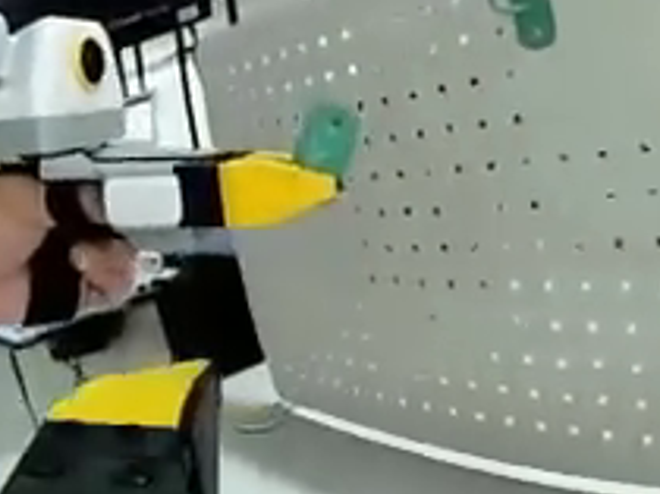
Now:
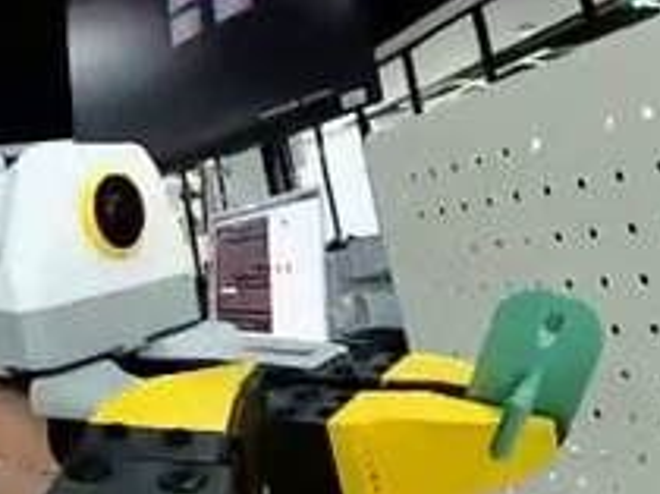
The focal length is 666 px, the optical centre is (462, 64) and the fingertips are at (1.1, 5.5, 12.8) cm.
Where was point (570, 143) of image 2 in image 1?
[369, 34]
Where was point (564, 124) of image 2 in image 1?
[353, 25]
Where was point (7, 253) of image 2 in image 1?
[29, 80]
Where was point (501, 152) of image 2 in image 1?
[317, 41]
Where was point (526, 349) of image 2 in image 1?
[321, 136]
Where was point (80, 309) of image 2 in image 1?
[68, 120]
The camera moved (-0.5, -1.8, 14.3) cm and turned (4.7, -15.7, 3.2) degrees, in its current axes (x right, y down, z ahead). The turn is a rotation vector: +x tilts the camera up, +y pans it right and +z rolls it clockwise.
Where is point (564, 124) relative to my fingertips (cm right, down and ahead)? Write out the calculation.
In image 1: (353, 25)
Lens distortion: small
Without the rotation = (353, 25) rotated by (-4.7, 15.7, -3.2) degrees = (536, 81)
Disparity in y = 81 - 124 = -43 px
Pixels from centre = 81 - 64 = 17 px
Depth = (focal length × move down - pixels from centre × move ahead) / disparity = (666 × (-1.8) - 17 × 14.3) / (-43) = (-1198.8 - 243.1) / (-43) = -1441.9 / (-43) = 33.5 cm
Right of the camera = (x - centre x) × depth / focal length = (564 - 462) × 33.5 / 666 = 5.1 cm
Down from the camera = (y - centre y) × depth / focal length = (124 - 64) × 33.5 / 666 = 3.0 cm
Offset = (right, down, depth) - fingertips = (5.1, 3.0, 33.5) - (1.1, 5.5, 12.8) = (4.0, -2.5, 20.7) cm
Between the fingers? no
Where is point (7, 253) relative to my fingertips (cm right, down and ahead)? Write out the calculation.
In image 1: (29, 80)
Lens distortion: too large to triangulate
Estimated depth ≈ 14.4 cm
Right of the camera ≈ -12.3 cm
Down from the camera ≈ 5.1 cm
Offset = (right, down, depth) - fingertips = (-12.3, 5.1, 14.4) - (1.1, 5.5, 12.8) = (-13.4, -0.4, 1.6) cm
Between the fingers? no
